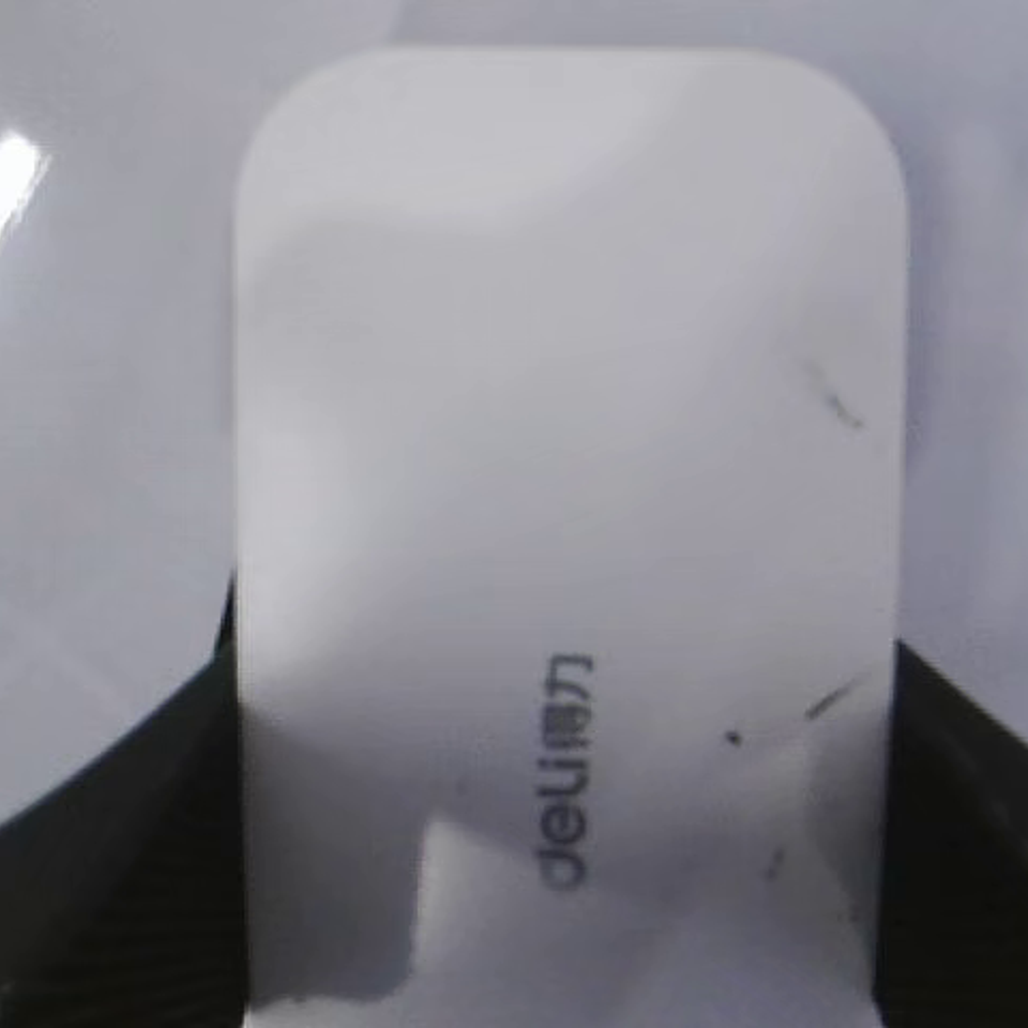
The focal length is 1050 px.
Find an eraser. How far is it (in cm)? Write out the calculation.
Position in the image: (566, 557)
Opposite edges: (236, 537), (898, 537)
Size in pixels = 898 - 236 = 662 px
Actual size ≈ 6.0 cm
Distance from the camera = focal length × actual size / size in pixels = 1050 × 6.0 / 662 = 9.5 cm
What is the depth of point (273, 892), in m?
0.098
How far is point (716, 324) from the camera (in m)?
0.095
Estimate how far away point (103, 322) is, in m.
0.141
